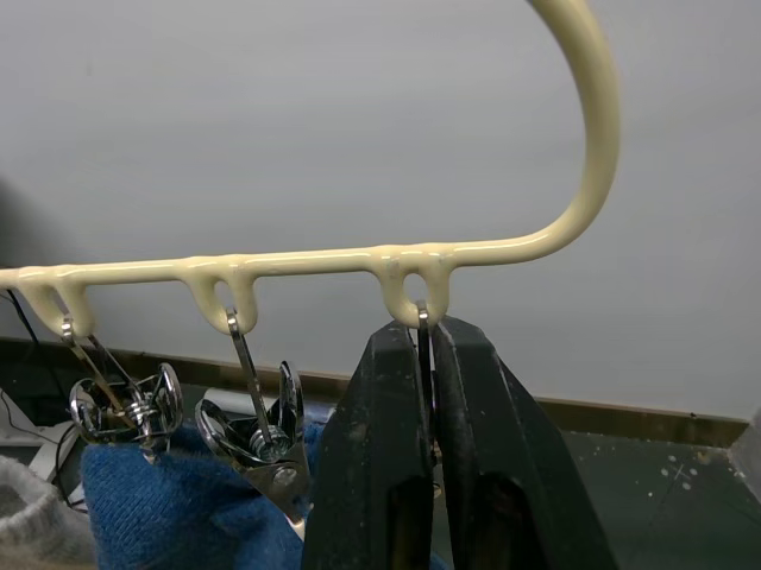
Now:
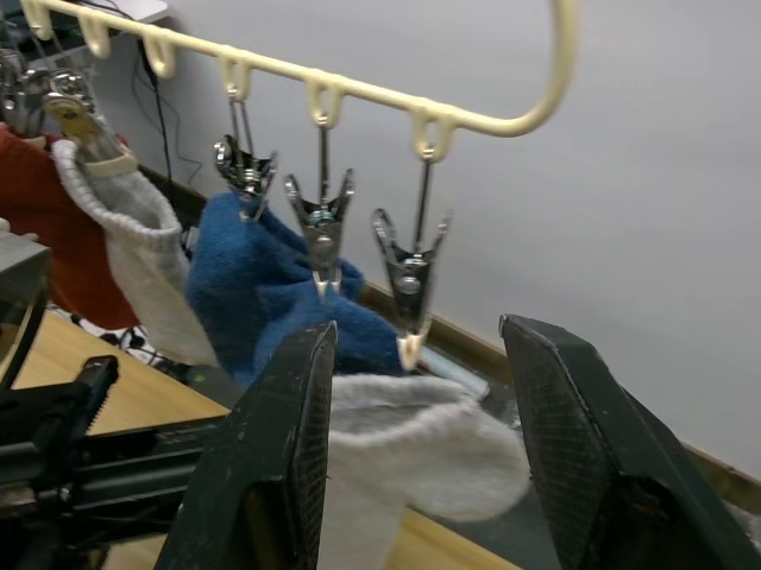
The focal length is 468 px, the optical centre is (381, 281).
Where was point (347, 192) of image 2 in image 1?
[286, 393]
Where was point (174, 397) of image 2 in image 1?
out of view
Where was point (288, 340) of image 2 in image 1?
on the gripper
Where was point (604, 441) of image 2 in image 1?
on the gripper
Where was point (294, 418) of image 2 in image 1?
on the gripper
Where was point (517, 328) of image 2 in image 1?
on the gripper
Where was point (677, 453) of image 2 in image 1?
on the gripper
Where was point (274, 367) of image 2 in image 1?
on the gripper
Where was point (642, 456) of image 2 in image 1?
on the gripper
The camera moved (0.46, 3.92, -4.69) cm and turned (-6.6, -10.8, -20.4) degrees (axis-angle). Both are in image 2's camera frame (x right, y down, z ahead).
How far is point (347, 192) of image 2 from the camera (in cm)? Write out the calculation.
Match in image 1: (286, 393)
Lens distortion: small
Without the rotation = (286, 393) rotated by (6.6, 10.8, 20.4) degrees = (352, 313)
Parallax in y = 313 − 192 = 121 px
Pixels from centre = 313 − 281 = 32 px
Depth = (focal length × move down − pixels from centre × move ahead) ÷ parallax = (468 × 3.92 − 32 × (-4.69)) ÷ 121 = (1834.56 − (-150.08)) ÷ 121 = 1984.64 ÷ 121 = 16.4 cm
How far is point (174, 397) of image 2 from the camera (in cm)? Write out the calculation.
Match in image 1: out of view, so can't triangulate
Estimated depth ≈ 33.7 cm
